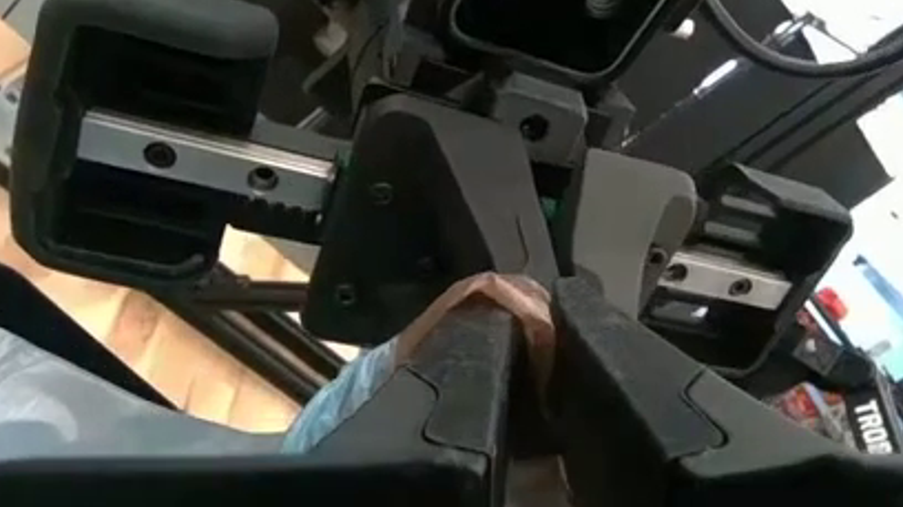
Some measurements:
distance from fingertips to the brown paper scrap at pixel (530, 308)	1.5 centimetres
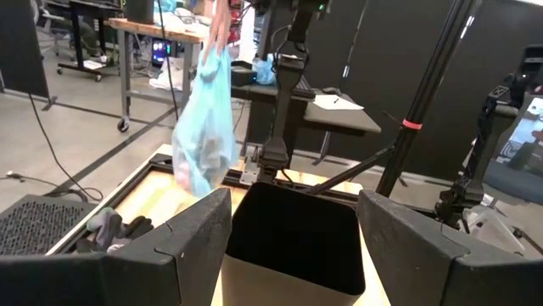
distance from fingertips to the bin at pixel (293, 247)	44.0 centimetres
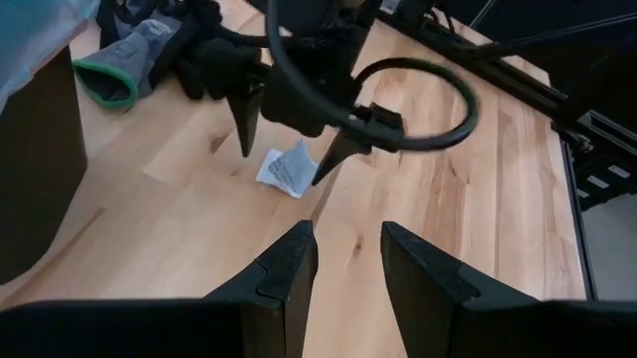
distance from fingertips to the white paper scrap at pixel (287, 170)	25.4 centimetres
